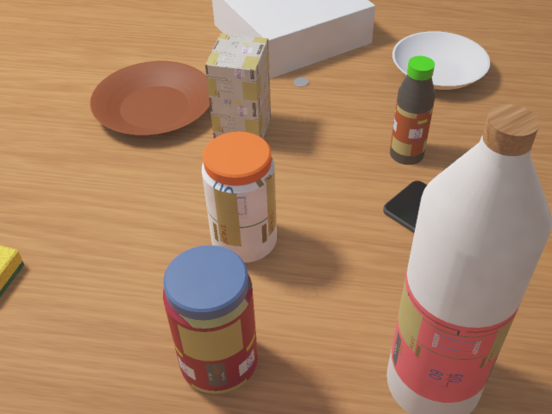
> How far off is the jar @ <241, 194> from whoever took this picture?
630 millimetres
> Depth to the plate @ <150, 97>, please.
916 millimetres
> how far is pixel <252, 372> from the bottle @ <413, 112> in real life
354 millimetres
